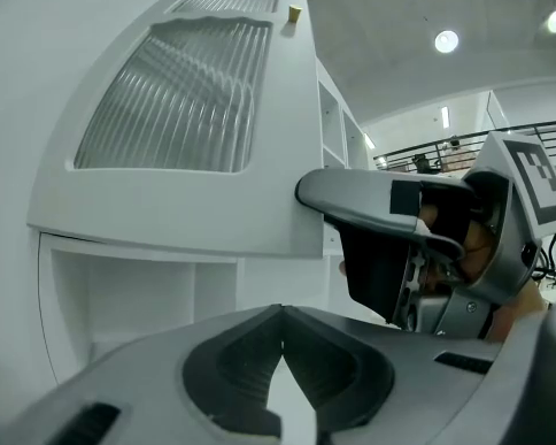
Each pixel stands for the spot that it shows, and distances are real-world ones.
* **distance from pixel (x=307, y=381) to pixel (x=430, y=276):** 108mm
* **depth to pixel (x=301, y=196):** 116mm
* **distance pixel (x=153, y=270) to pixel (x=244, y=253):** 373mm
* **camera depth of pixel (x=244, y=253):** 121mm
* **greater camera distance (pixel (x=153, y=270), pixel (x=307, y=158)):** Pixel (x=153, y=270)
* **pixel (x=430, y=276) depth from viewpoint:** 98mm
